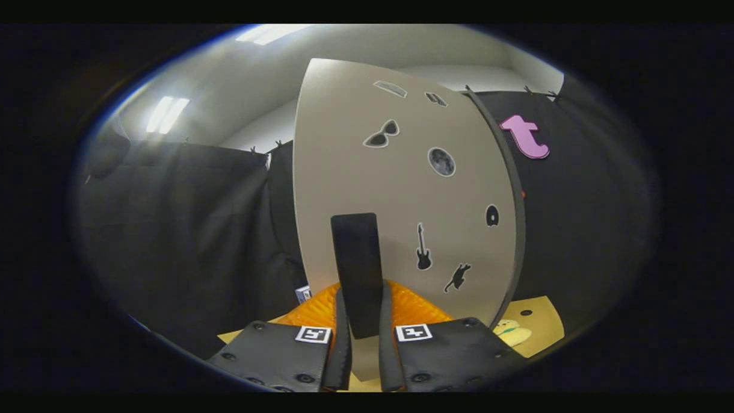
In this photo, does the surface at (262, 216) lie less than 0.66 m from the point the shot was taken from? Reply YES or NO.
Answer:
NO
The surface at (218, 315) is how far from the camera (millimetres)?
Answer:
764 mm
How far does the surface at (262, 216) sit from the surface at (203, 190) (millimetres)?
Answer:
495 mm
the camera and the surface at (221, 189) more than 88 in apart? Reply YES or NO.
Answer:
NO
